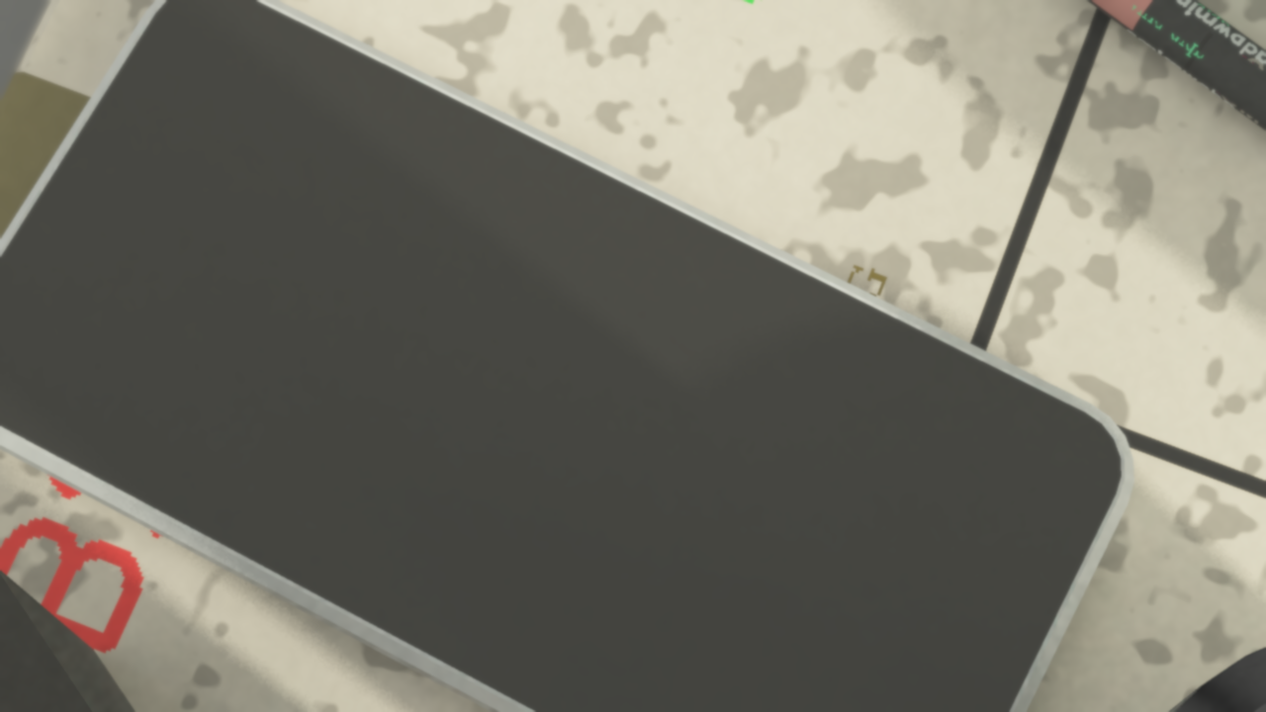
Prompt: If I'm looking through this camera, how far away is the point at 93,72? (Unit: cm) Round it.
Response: 37

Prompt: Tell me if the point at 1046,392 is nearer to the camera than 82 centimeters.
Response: yep

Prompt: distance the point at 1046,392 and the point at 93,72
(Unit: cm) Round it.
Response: 14

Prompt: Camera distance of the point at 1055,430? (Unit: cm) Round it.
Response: 34

